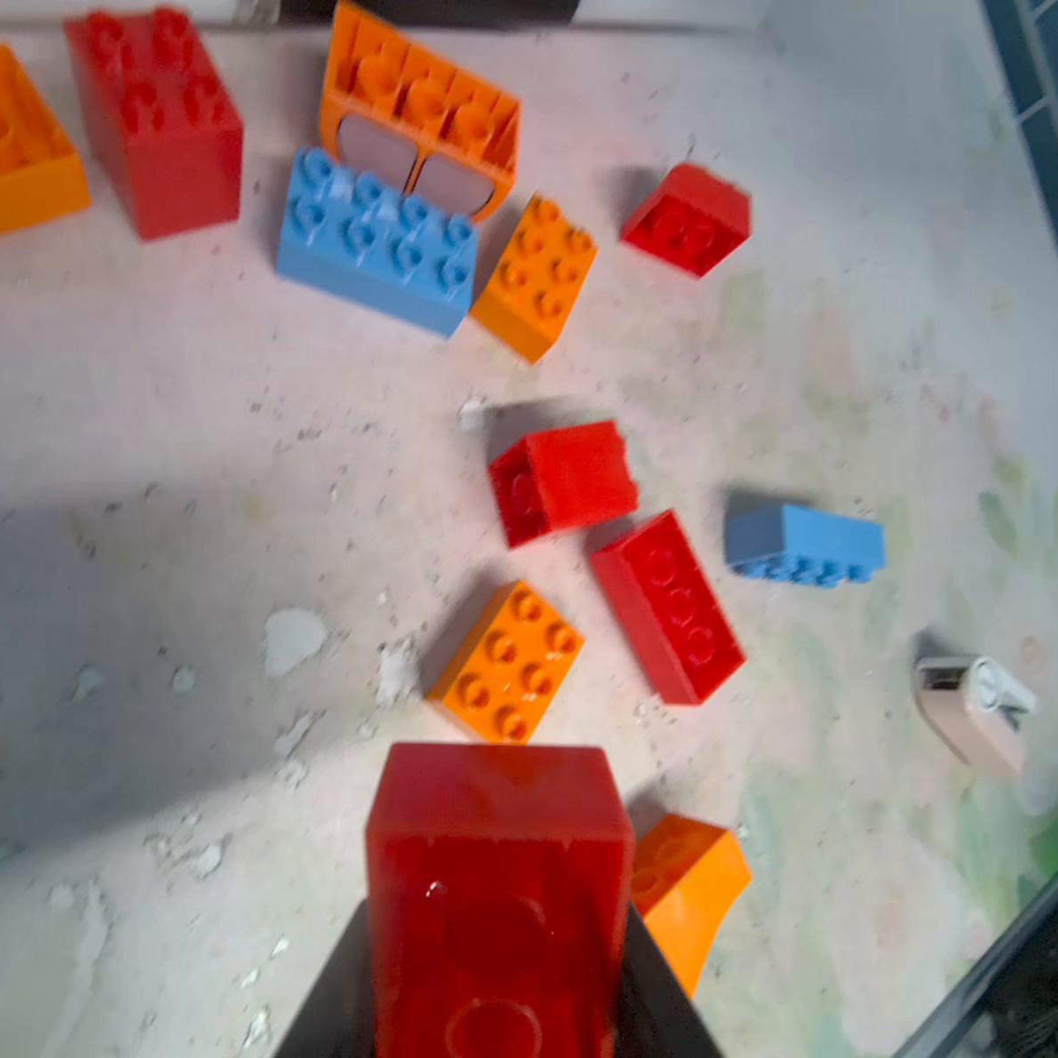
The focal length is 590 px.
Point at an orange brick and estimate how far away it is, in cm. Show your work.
Pixel: (496, 689)
Endpoints: (467, 636), (554, 694)
Size in the image = sqrt((554 - 467)^2 + (694 - 636)^2) = 105 px
Real size: about 3.4 cm
Distance = focal length * real size / size in the image = 590 * 3.4 / 105 = 19.1 cm
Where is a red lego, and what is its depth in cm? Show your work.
Pixel: (496, 835)
Endpoints: (368, 900), (627, 900)
Size in the image = 627 - 368 = 259 px
Real size: about 2.9 cm
Distance = focal length * real size / size in the image = 590 * 2.9 / 259 = 6.6 cm
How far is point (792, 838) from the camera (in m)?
0.263
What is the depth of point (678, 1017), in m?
0.066
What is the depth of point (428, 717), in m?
0.199
